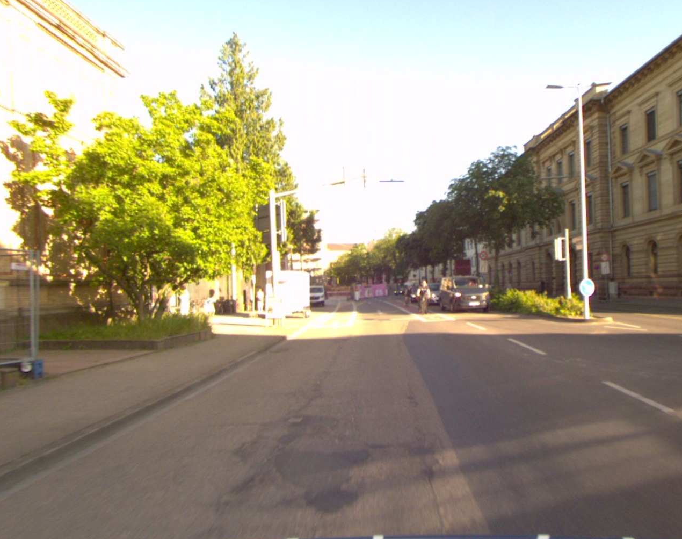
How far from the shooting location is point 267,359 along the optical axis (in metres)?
12.7

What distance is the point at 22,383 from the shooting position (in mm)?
8286

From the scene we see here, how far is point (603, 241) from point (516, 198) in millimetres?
16914

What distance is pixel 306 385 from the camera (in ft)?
28.9

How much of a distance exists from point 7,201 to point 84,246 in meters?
2.08

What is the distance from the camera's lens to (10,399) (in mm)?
7808

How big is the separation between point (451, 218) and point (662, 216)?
14.6m

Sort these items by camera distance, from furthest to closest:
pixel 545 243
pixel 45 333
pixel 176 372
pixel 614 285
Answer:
pixel 545 243, pixel 614 285, pixel 45 333, pixel 176 372

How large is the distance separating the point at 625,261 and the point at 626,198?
16.4ft

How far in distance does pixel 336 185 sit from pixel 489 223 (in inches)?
647

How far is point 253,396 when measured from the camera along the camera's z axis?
26.8 ft

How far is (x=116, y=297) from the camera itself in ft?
59.3

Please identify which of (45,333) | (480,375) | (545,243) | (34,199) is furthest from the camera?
(545,243)

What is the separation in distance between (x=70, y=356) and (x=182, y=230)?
420 cm

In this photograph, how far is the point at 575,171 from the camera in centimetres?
4555

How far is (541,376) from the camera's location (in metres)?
8.13

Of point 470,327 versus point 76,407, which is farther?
point 470,327

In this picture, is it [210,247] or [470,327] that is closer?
[210,247]

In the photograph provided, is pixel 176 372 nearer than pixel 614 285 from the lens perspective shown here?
Yes

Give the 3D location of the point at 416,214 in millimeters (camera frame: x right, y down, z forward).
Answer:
(8603, -6020, 53806)

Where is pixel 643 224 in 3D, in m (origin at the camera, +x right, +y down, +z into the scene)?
(22.17, -3.21, 34.11)

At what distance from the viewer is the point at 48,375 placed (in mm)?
9708

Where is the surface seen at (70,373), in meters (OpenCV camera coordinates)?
(-5.19, 2.03, 9.86)
